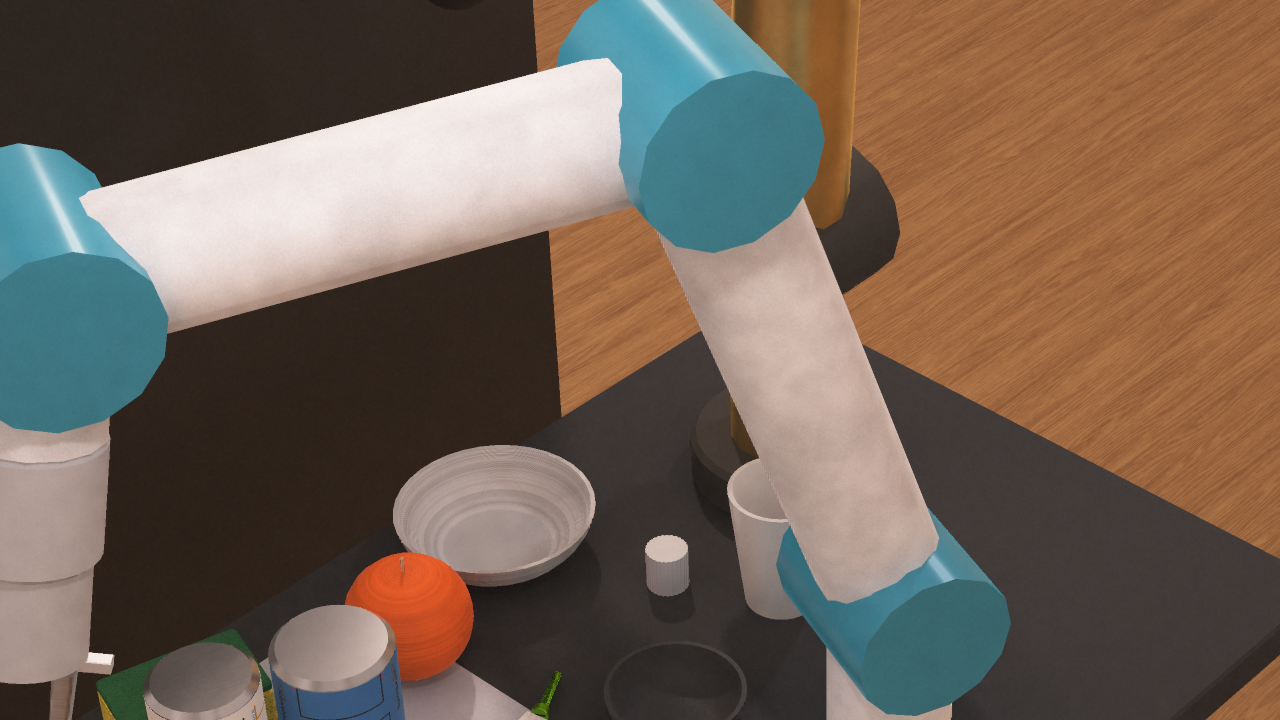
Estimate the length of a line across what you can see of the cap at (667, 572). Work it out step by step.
Actual span ≈ 3.9 cm
Endpoints: (667, 535), (667, 595)
Apparent span = 595 - 535 = 60 px
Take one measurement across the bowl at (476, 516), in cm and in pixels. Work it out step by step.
Actual span ≈ 13.3 cm
Endpoints: (393, 516), (593, 516)
Apparent span = 593 - 393 = 200 px
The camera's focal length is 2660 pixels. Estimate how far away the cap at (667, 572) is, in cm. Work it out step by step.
Depth = focal length · actual span / apparent span = 2660 · 3.9 / 60 = 172.9 cm
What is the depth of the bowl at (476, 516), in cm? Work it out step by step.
Depth = focal length · actual span / apparent span = 2660 · 13.3 / 200 = 176.9 cm
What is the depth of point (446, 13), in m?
2.008
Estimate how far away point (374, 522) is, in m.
2.186
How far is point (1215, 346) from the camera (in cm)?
312.2
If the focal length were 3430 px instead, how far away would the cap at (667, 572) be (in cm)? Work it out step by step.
Depth = focal length · actual span / apparent span = 3430 · 3.9 / 60 = 222.9 cm
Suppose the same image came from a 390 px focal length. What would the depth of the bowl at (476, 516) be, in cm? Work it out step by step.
Depth = focal length · actual span / apparent span = 390 · 13.3 / 200 = 25.9 cm
